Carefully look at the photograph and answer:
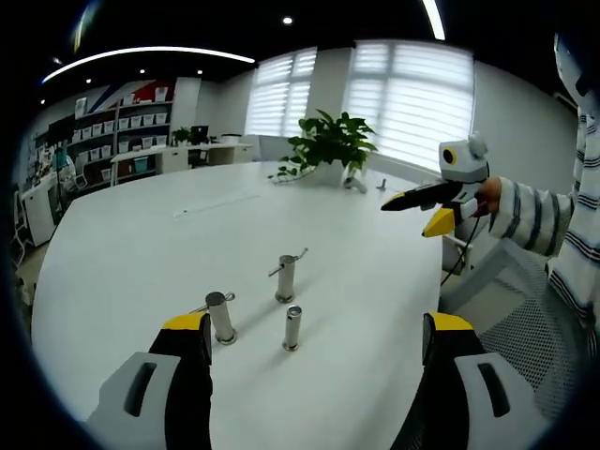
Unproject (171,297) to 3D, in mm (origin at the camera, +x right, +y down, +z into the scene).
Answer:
(-194, 93, 207)

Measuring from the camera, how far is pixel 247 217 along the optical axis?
464 mm

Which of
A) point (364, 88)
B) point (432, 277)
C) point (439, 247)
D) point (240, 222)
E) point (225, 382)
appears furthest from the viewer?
point (364, 88)

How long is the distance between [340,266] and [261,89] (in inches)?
165.67

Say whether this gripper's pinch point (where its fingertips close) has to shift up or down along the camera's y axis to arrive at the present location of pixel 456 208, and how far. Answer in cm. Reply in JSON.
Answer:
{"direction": "up", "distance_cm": 8.3}

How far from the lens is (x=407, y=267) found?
0.371m

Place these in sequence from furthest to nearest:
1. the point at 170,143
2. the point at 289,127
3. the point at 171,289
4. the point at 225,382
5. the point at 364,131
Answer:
the point at 170,143
the point at 289,127
the point at 364,131
the point at 171,289
the point at 225,382

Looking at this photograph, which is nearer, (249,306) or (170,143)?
(249,306)

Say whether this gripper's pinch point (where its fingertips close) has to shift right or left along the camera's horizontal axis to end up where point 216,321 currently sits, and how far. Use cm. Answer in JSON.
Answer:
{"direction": "left", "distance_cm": 9.6}

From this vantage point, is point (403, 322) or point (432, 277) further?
point (432, 277)

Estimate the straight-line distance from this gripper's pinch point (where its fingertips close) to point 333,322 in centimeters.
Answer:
13.3

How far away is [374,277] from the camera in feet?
1.078

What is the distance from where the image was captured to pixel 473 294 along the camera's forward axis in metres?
0.230

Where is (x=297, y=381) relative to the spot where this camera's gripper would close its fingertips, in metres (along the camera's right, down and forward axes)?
(-0.019, 0.091, 0.038)

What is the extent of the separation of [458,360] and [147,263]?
394 millimetres

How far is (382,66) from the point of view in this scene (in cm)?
183.5

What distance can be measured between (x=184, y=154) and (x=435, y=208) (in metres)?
2.847

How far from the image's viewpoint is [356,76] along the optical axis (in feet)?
6.827

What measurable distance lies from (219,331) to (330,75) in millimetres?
3195

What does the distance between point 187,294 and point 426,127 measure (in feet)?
8.332

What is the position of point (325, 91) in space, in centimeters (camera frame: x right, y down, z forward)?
(18.3, -203.1, 241.0)

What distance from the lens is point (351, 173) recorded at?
38.92 inches

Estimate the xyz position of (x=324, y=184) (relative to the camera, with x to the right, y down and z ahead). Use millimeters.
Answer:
(54, -212, 916)

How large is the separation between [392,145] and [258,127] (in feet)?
8.713

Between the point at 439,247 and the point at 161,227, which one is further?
the point at 439,247

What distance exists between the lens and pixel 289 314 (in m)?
0.164

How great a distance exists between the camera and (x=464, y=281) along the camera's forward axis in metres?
0.257
